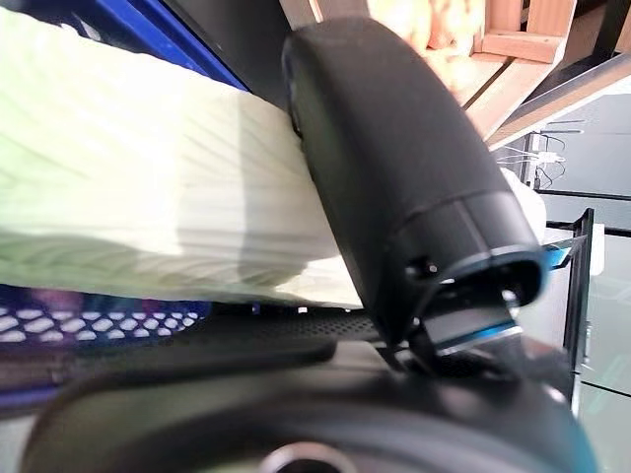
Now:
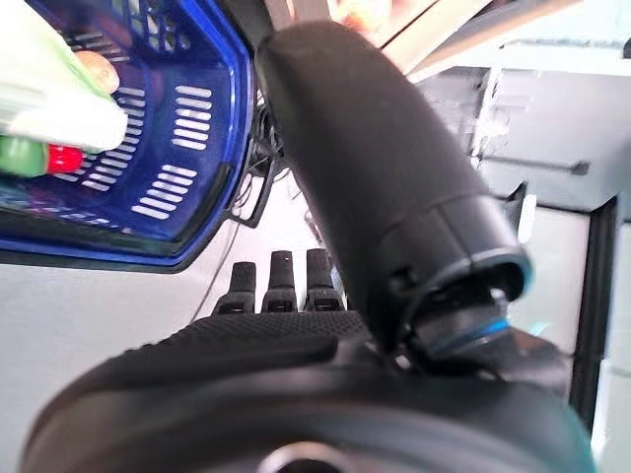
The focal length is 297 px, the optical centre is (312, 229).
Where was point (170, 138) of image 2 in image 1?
hidden
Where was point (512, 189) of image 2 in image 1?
[576, 217]
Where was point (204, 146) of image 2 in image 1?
hidden
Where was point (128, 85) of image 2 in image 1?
hidden
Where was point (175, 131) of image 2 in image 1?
hidden
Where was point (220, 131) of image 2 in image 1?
hidden
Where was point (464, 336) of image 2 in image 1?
on the gripper
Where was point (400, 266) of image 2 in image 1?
on the gripper
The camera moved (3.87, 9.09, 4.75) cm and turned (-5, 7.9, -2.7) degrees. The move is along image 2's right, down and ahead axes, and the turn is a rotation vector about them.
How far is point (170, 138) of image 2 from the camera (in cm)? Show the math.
Match in image 1: hidden, so can't triangulate
Depth ≈ 45.5 cm
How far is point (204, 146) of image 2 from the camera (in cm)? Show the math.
Match in image 1: hidden, so can't triangulate
Depth ≈ 44.1 cm
